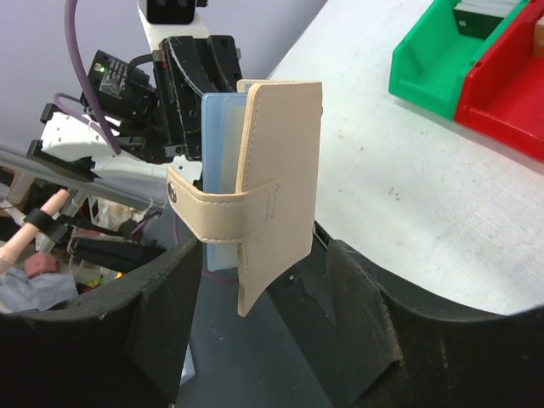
Q1. I need to know which of the surface at 135,239 and the surface at 320,236 is farther from the camera.
A1. the surface at 135,239

Q2. If you measured from the camera, would the surface at 427,286 or the surface at 312,362 be closer?
A2. the surface at 427,286

Q3. Can you tell how far the surface at 433,169 is from the camera?
A3. 47.9 cm

Q4. What is the distance between the camera and the surface at 121,280?
A4. 9.3 cm

